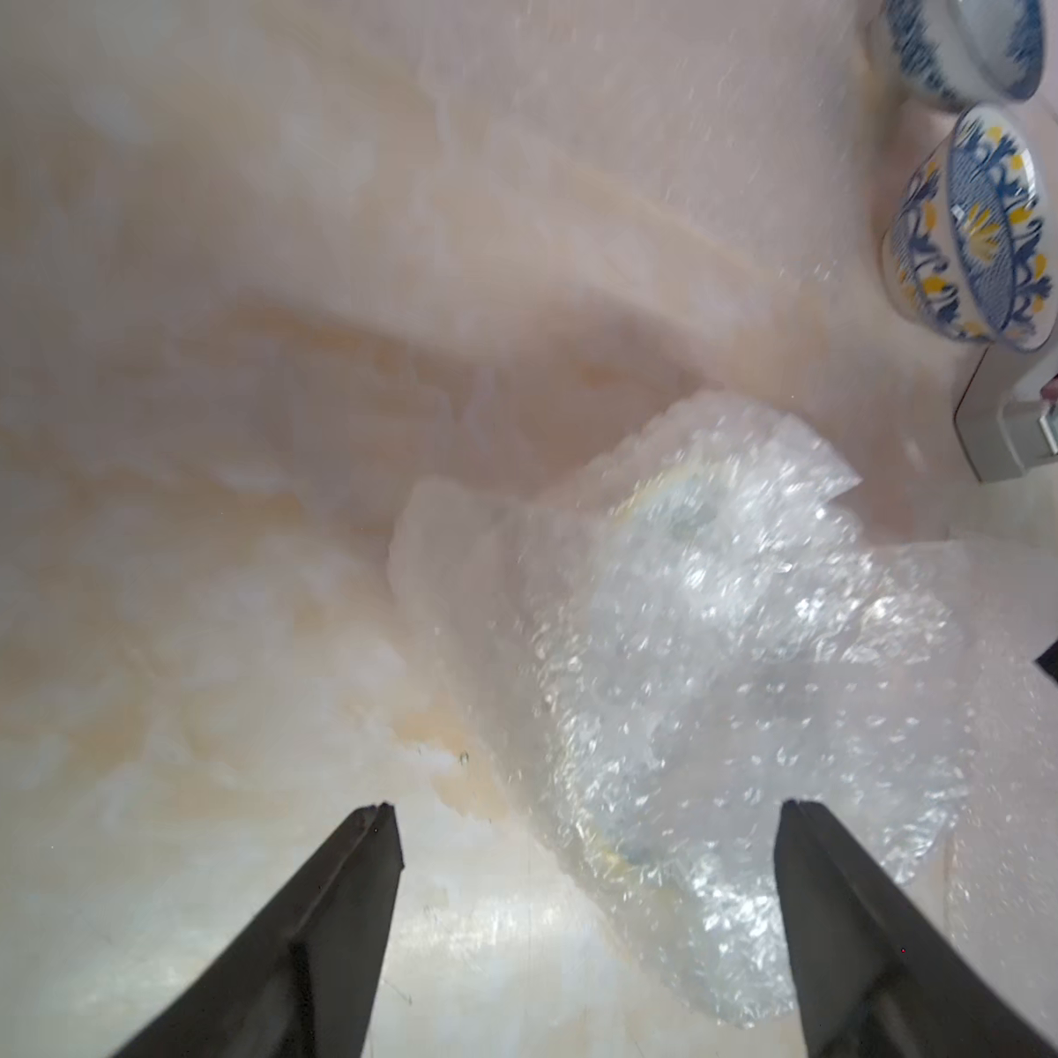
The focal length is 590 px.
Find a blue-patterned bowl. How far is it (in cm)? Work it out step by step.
Pixel: (972, 266)
Opposite edges: (959, 339), (998, 107)
Span in the image = sqrt((998 - 959)^2 + (339 - 107)^2) = 235 px
True span ≈ 11.4 cm
Distance = focal length * true span / span in the image = 590 * 11.4 / 235 = 28.6 cm
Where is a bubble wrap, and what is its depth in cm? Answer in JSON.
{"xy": [696, 663], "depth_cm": 15.7}
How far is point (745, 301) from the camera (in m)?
0.269
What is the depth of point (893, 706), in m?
0.165
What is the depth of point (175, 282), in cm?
15.7
